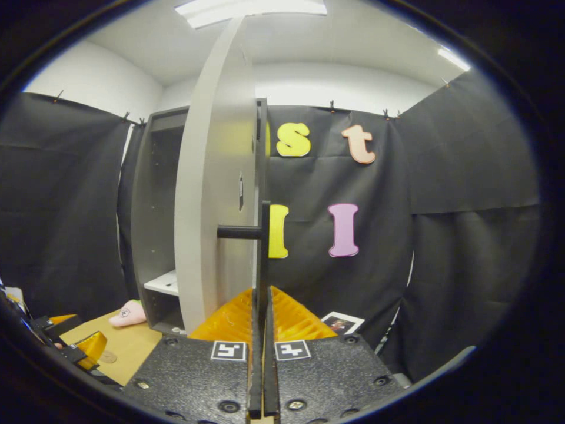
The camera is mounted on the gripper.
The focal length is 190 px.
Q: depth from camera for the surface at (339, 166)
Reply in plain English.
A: From the viewpoint of this photo, the surface at (339, 166) is 94.6 cm away.
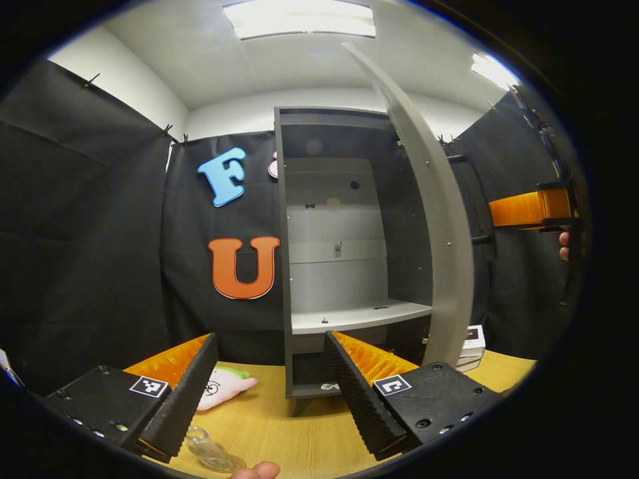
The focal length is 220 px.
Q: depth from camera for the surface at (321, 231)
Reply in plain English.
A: From the viewpoint of this photo, the surface at (321, 231) is 69.6 cm away.
